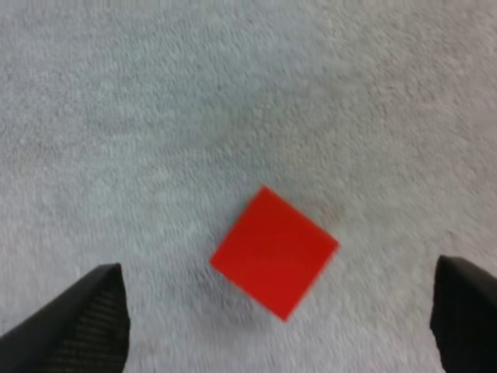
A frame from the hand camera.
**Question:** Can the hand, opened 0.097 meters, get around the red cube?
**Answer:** Yes

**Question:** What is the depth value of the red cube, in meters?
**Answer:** 0.194

